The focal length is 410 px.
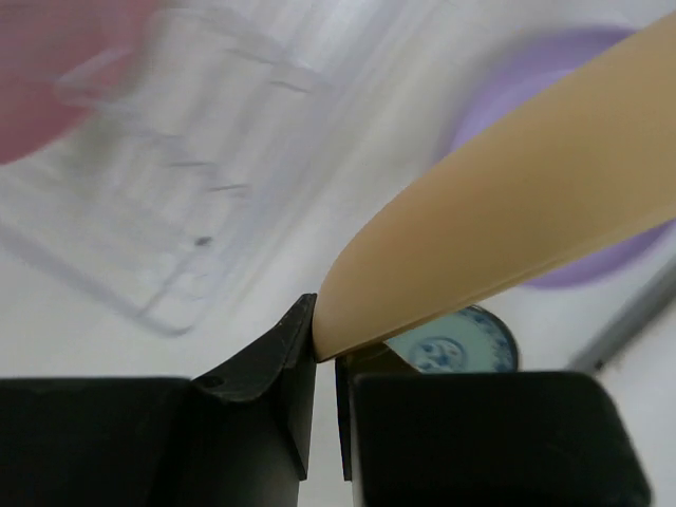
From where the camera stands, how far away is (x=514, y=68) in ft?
1.008

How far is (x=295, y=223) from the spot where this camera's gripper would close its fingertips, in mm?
219

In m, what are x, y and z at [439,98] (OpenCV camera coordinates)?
(0.077, -0.124, 0.318)

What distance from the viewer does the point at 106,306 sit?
39.9 centimetres

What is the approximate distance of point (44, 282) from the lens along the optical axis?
39.1cm

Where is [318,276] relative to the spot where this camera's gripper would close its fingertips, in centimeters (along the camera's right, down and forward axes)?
(-1.5, -0.1, 22.8)

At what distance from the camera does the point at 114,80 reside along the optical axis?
1.050ft

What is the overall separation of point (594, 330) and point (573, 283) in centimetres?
7.6

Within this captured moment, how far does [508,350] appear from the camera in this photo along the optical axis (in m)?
0.389

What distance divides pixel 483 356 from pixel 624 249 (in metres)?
0.153

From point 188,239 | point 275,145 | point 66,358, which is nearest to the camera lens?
point 275,145

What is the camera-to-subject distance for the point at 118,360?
1.387 feet

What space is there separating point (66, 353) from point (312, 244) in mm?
286

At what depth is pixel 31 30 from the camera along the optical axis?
0.306 metres

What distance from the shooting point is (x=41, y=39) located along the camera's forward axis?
0.309 meters

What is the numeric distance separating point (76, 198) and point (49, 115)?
0.225 ft

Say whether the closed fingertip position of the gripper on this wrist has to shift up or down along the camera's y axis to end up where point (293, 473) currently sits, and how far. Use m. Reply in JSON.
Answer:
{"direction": "down", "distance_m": 0.024}

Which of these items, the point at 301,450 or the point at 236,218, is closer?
the point at 301,450

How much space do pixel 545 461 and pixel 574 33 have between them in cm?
35.9

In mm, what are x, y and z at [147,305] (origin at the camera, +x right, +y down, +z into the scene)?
(-187, 45, 397)

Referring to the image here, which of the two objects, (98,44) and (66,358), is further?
(66,358)

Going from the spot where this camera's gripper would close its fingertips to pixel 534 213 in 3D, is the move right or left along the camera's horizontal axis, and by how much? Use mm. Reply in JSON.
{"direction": "right", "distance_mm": 38}

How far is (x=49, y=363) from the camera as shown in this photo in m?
0.428

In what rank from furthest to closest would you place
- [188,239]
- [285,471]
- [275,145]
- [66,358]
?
1. [66,358]
2. [188,239]
3. [275,145]
4. [285,471]

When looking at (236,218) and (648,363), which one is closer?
(236,218)

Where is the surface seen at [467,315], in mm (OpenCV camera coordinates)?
(116, 51, 379)

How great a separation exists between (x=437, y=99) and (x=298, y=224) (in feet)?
0.497
